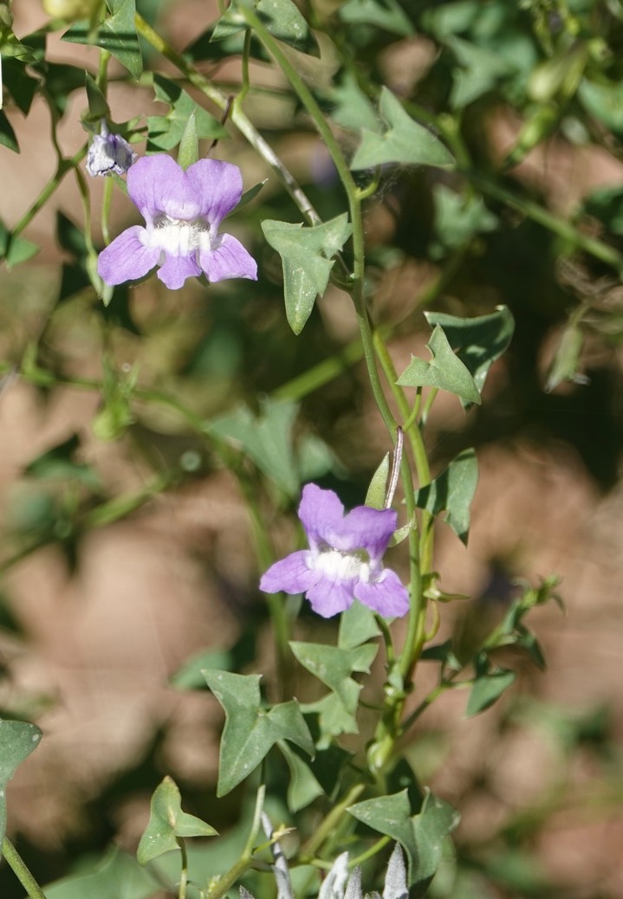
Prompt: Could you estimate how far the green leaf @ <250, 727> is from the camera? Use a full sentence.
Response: From the lens, the green leaf @ <250, 727> is about 23.5 cm away.

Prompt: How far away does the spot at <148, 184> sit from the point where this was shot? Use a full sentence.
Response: The spot at <148, 184> sits 21.9 cm from the camera.

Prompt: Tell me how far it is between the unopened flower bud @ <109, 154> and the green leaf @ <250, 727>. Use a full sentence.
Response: Taking depth into account, the unopened flower bud @ <109, 154> and the green leaf @ <250, 727> are 8.7 cm apart.

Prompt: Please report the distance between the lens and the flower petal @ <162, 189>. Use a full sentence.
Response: Along the camera's viewing axis, the flower petal @ <162, 189> is 22.1 cm out.

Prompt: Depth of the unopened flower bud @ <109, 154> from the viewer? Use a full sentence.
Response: In camera coordinates, the unopened flower bud @ <109, 154> has a depth of 23.2 cm.

